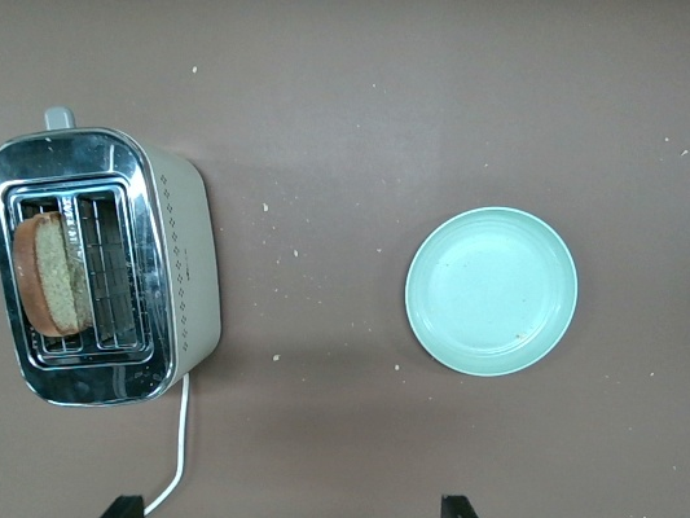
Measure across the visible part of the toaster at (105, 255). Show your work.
Actual span ≈ 24.2 cm
Edge pixels: (84, 128), (130, 401)
Span in pixels = √((130 − 84)² + (401 − 128)²) = 277 px
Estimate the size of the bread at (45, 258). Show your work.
Actual span ≈ 10.2 cm
Edge pixels: (35, 215), (65, 335)
Span in pixels = √((65 − 35)² + (335 − 215)²) = 124 px
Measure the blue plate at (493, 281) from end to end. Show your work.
Actual span ≈ 19.7 cm
Edge pixels: (405, 291), (576, 291)
Span in pixels = 576 − 405 = 171 px
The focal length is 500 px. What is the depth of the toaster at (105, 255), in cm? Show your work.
Depth = focal length × actual span ÷ span in pixels = 500 × 24.2 ÷ 277 = 43.7 cm
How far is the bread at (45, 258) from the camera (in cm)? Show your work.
Depth = focal length × actual span ÷ span in pixels = 500 × 10.2 ÷ 124 = 41.1 cm
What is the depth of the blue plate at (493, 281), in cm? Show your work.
Depth = focal length × actual span ÷ span in pixels = 500 × 19.7 ÷ 171 = 57.6 cm
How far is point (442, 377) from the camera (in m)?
0.625
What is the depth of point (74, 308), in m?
0.440
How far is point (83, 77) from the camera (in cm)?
58.7
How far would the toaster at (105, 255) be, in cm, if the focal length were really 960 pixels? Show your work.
Depth = focal length × actual span ÷ span in pixels = 960 × 24.2 ÷ 277 = 83.9 cm
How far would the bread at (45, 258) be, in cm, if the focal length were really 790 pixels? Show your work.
Depth = focal length × actual span ÷ span in pixels = 790 × 10.2 ÷ 124 = 65.0 cm
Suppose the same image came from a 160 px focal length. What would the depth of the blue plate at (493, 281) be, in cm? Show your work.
Depth = focal length × actual span ÷ span in pixels = 160 × 19.7 ÷ 171 = 18.4 cm
